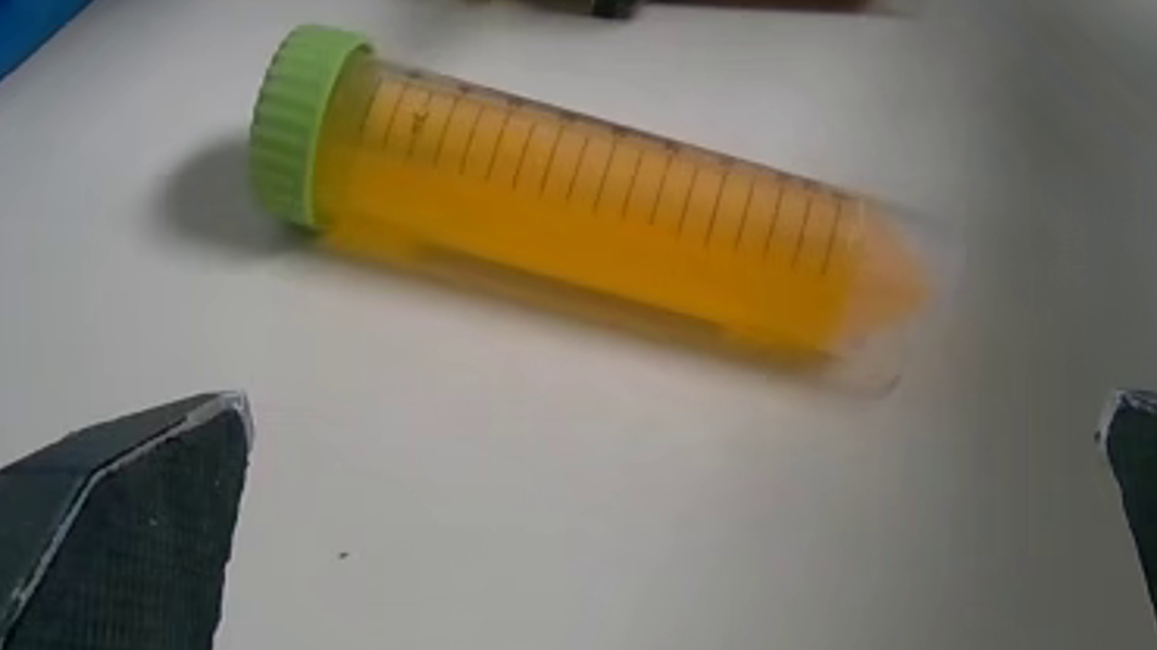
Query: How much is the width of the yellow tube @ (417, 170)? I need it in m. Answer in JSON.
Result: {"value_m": 0.032}
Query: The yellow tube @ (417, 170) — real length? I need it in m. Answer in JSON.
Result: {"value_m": 0.110}
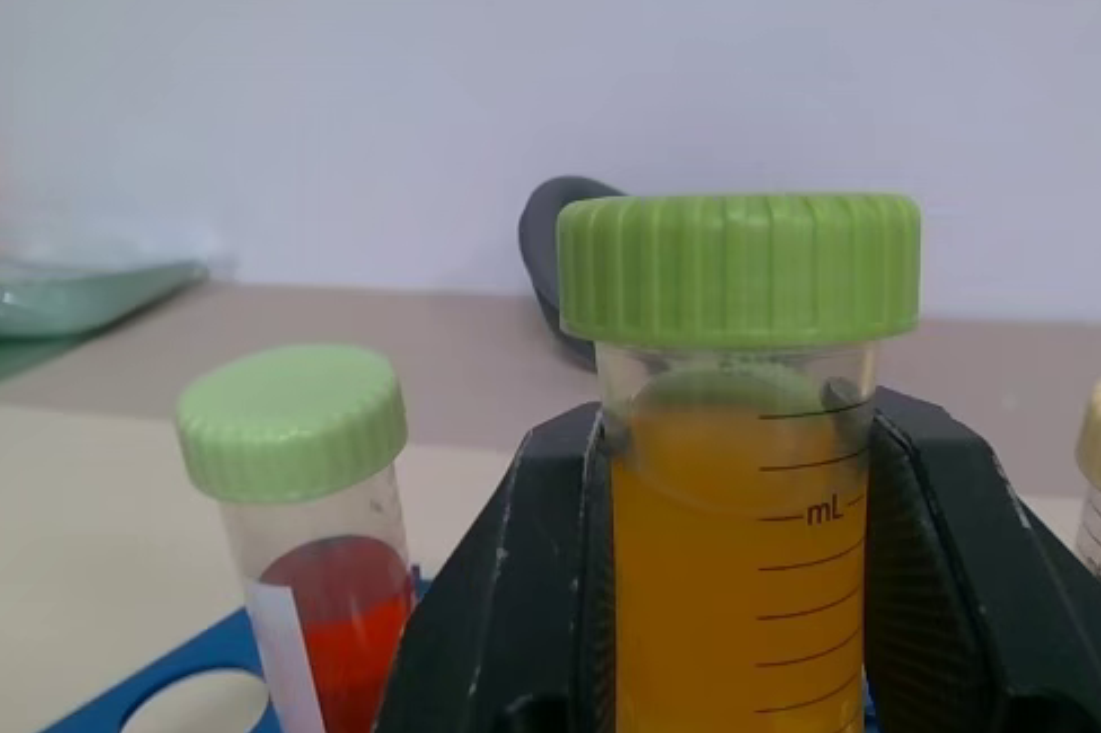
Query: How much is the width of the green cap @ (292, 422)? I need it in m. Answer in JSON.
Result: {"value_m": 0.035}
